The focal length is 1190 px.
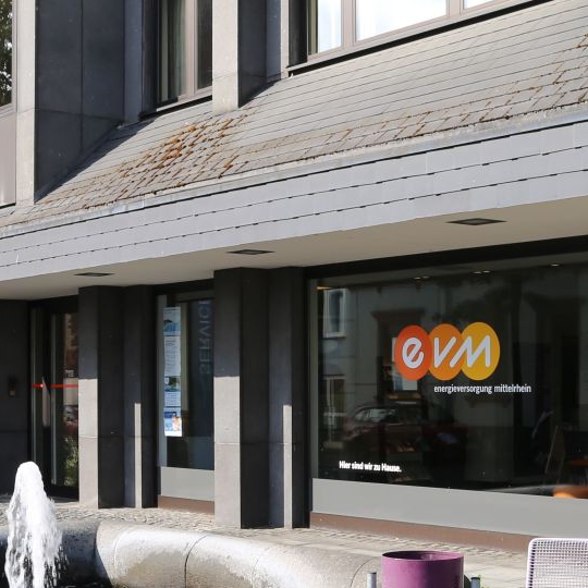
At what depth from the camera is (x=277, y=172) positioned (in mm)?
11473

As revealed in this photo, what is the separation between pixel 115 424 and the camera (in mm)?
16796

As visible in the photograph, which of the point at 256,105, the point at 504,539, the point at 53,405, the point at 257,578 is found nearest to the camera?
the point at 257,578

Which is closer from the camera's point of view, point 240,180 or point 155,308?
point 240,180

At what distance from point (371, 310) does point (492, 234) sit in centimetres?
252

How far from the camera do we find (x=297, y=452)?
14.0 metres

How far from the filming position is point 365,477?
1349 cm

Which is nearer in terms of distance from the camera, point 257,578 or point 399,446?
point 257,578

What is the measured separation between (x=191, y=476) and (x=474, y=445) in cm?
488

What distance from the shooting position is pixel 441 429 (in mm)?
12654

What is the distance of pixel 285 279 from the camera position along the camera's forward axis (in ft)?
46.9

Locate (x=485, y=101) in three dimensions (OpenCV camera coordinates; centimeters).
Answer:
(164, -164, 1042)

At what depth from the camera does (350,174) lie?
10.7m

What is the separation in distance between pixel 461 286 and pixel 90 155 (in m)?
6.75

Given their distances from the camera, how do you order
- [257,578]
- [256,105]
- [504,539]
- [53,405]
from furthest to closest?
[53,405] → [256,105] → [504,539] → [257,578]

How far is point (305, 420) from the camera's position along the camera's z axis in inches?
556

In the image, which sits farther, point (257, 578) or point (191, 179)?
point (191, 179)

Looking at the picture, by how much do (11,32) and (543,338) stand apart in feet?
31.9

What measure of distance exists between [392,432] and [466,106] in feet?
13.5

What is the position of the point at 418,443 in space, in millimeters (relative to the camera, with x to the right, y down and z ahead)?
(1358, 1630, 12892)

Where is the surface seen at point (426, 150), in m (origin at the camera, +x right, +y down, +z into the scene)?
(1.09, -1.17, 9.95)

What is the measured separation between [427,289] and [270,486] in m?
3.24

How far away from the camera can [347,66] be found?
13614 millimetres
